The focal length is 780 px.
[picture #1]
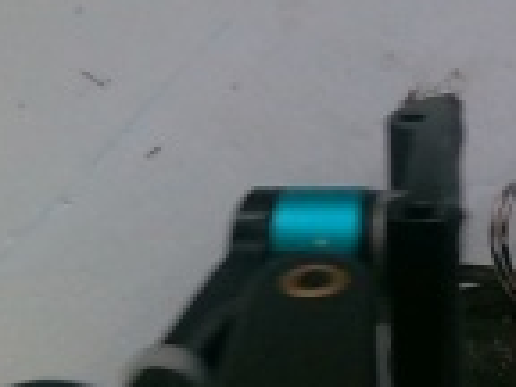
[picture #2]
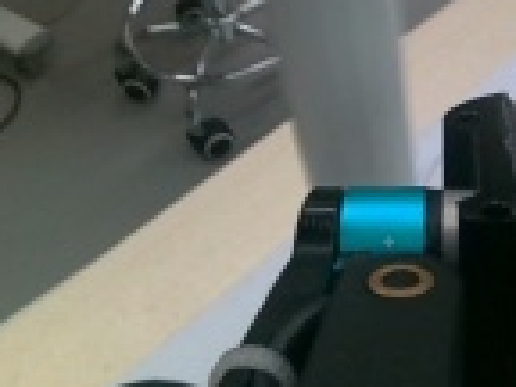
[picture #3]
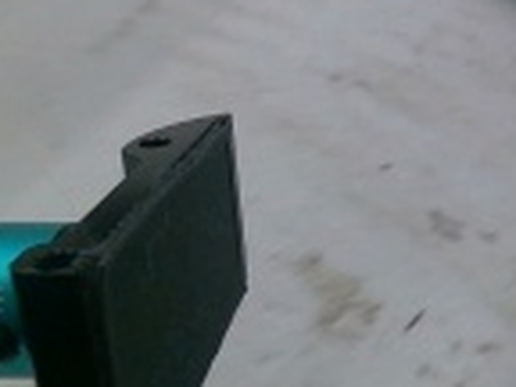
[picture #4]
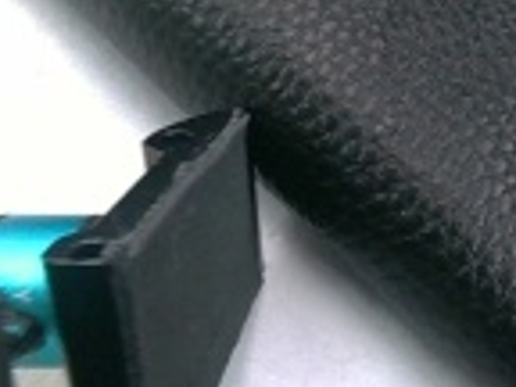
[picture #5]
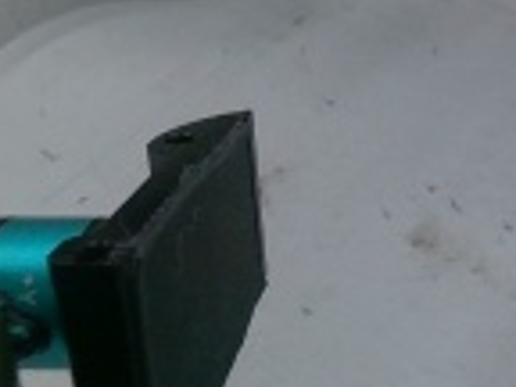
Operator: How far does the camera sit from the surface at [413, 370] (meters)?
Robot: 0.192 metres
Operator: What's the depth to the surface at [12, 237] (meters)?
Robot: 0.089 metres
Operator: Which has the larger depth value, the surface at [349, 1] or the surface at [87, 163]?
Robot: the surface at [349, 1]
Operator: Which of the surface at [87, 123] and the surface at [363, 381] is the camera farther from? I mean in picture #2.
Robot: the surface at [87, 123]
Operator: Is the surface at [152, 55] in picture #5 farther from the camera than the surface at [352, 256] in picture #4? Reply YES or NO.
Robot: YES
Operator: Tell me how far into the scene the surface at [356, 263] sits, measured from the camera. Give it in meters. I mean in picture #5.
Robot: 0.213 metres
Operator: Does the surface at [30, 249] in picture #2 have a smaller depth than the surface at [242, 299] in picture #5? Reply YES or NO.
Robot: NO
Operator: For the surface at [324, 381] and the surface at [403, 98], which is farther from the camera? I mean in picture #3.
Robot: the surface at [403, 98]
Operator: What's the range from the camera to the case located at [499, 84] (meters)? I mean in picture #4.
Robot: 0.099 metres
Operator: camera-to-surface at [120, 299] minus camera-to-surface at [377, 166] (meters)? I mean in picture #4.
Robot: -0.028 metres
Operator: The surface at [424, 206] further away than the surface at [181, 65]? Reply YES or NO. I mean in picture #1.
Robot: NO
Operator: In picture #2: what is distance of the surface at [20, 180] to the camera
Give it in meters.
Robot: 1.374 metres
